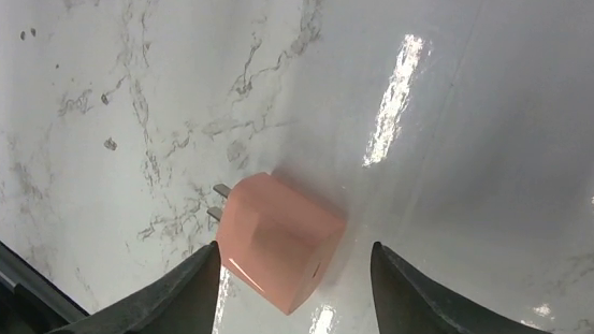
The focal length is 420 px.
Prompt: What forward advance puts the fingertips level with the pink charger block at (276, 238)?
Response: 0.008 m

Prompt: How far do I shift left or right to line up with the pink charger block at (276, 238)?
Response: 0.007 m to the left

